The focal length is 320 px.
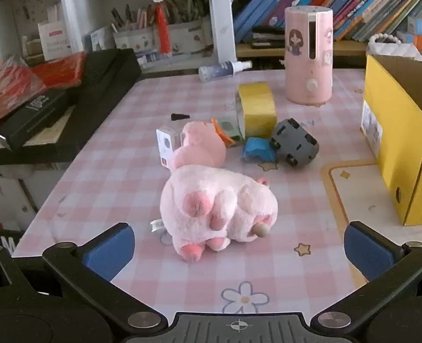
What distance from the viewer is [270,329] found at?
0.195 ft

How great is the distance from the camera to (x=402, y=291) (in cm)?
6.7

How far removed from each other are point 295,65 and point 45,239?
0.456 metres

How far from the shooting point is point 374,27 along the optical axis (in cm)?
68.3

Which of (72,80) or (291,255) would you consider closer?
(291,255)

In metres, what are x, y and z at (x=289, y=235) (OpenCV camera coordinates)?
(0.077, 0.065, 0.312)

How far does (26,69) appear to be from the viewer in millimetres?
704

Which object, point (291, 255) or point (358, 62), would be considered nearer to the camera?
point (291, 255)

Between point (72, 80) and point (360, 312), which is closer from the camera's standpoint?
point (360, 312)

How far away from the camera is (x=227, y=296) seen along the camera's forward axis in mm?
267

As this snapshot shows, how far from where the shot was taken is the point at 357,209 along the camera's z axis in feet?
1.068

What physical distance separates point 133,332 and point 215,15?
68.6 cm

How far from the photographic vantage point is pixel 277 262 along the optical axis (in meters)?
0.289

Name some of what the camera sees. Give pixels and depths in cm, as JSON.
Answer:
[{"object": "pink plush", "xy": [218, 208], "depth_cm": 27.1}]

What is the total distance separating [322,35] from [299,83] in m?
0.092

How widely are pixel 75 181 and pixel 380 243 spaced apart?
16.32 inches

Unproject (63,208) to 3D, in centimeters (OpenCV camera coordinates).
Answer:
(-18.9, 5.0, 38.7)

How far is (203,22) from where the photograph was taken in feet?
2.682
